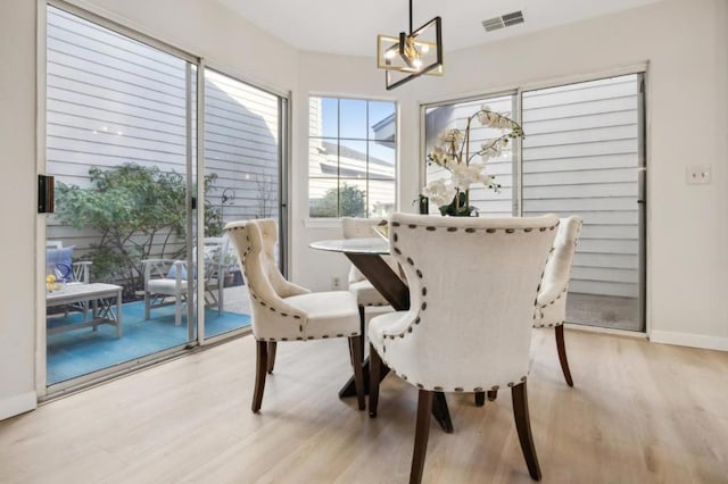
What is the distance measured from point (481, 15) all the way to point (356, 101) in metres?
1.42

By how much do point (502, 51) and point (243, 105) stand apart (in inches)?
95.7

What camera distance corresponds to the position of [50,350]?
6.81ft

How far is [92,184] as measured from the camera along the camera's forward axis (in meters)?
2.25

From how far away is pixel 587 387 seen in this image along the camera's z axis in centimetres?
211

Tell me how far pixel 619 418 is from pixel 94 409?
8.37ft

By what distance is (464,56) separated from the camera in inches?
145

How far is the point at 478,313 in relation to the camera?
1.18 metres

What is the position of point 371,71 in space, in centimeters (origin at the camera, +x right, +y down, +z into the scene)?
(8, -177, 389)

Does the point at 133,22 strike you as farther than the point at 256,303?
Yes

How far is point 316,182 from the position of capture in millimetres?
3912

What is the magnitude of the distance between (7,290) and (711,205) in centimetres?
440

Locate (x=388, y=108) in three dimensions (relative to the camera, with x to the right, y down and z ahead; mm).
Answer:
(264, -1441, 4047)

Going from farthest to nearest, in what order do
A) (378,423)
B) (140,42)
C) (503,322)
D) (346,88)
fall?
(346,88) > (140,42) > (378,423) > (503,322)

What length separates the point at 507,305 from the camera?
3.93 ft

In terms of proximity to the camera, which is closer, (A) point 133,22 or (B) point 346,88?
(A) point 133,22

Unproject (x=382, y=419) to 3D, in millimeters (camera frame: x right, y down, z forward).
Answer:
(88, 839, 1769)

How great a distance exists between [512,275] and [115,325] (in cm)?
245

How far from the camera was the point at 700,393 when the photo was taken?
203 centimetres

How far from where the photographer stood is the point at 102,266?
2330 millimetres

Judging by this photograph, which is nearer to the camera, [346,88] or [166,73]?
[166,73]

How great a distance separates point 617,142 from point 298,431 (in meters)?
3.35

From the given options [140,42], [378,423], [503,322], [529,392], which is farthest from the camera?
[140,42]
